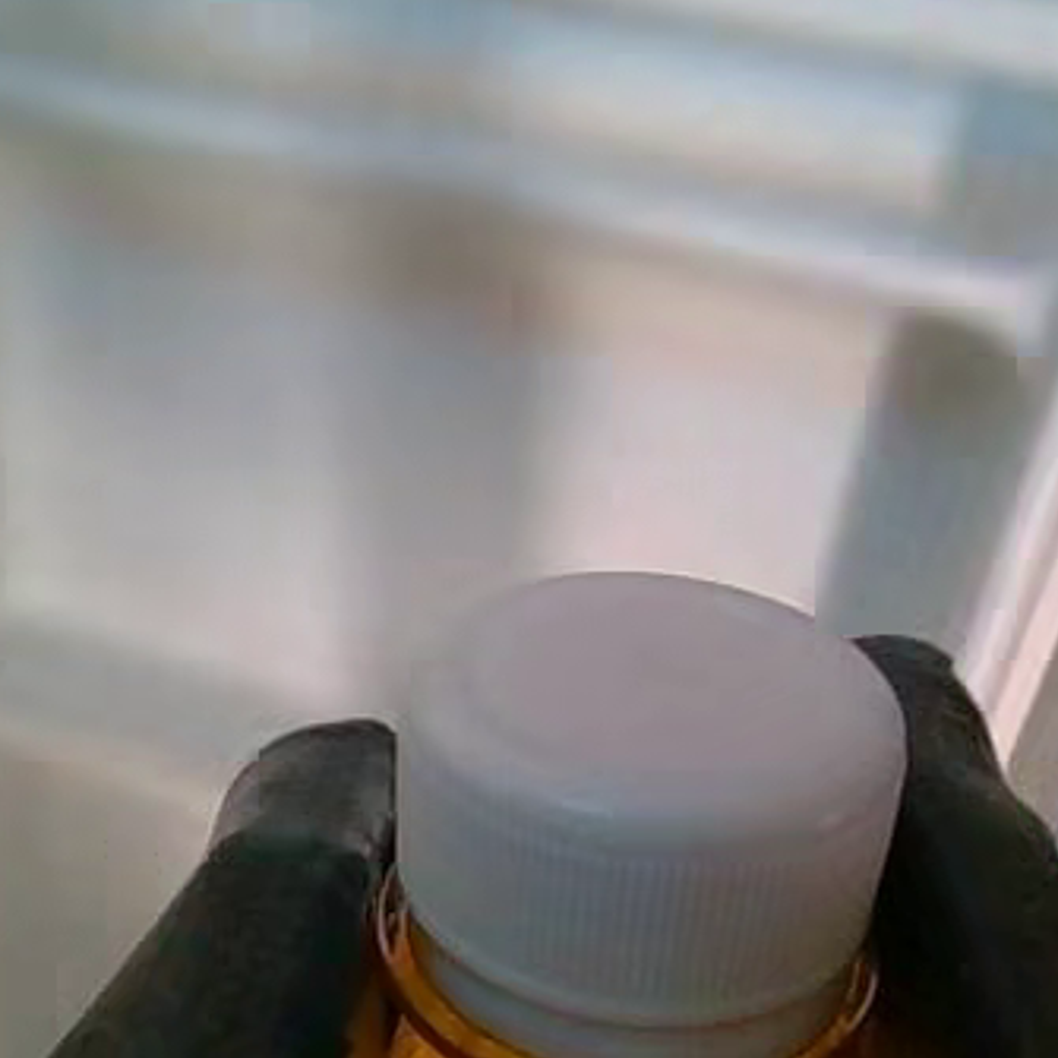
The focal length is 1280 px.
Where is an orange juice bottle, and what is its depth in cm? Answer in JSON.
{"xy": [649, 765], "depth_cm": 6.5}
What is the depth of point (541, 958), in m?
0.067
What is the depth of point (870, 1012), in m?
0.075
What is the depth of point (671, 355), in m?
0.324
